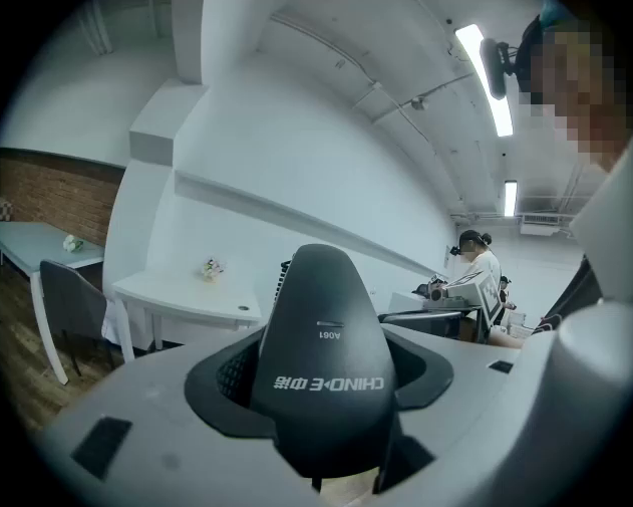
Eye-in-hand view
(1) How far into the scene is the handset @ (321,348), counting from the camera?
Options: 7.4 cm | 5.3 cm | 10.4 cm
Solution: 7.4 cm
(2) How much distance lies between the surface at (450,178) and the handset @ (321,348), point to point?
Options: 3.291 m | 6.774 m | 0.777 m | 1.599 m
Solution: 3.291 m
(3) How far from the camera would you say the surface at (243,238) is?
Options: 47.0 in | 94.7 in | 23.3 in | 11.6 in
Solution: 47.0 in
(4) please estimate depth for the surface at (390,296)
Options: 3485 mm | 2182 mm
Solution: 2182 mm
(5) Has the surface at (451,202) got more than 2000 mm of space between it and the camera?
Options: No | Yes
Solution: Yes
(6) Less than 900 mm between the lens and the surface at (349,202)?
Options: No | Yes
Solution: No
